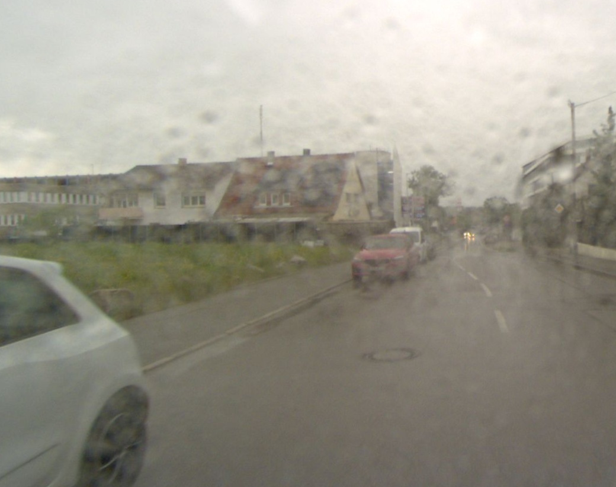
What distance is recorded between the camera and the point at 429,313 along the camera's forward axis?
1068 centimetres

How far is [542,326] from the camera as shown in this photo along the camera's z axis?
7.93 m

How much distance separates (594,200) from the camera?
40147 millimetres

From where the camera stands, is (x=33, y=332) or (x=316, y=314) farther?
(x=316, y=314)

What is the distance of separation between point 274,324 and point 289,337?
1.30m

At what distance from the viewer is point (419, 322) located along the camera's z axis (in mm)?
9658

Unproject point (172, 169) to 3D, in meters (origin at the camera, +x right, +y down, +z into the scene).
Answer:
(-12.26, -7.39, 60.50)

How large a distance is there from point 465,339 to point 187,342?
4246 mm

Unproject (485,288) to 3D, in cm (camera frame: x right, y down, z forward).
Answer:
(455, 120, 1338)

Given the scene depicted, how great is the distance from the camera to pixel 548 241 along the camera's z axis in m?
42.3

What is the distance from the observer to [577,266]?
20.7 metres

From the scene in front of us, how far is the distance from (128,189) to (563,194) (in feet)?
135

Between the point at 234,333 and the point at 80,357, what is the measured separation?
6.36 m

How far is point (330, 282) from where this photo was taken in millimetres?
17892

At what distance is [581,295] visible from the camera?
11365 mm

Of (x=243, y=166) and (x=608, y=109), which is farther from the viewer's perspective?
(x=243, y=166)

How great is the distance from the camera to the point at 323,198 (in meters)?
50.4

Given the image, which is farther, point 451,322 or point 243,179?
point 243,179

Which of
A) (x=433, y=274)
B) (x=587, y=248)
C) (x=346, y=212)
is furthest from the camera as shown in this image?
(x=346, y=212)

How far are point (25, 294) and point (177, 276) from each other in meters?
12.4

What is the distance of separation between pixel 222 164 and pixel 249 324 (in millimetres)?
49460

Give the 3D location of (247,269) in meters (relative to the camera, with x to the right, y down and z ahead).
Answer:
(-1.58, 0.79, 18.08)

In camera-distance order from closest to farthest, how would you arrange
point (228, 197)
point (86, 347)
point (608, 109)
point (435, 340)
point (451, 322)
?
point (86, 347) < point (435, 340) < point (451, 322) < point (608, 109) < point (228, 197)
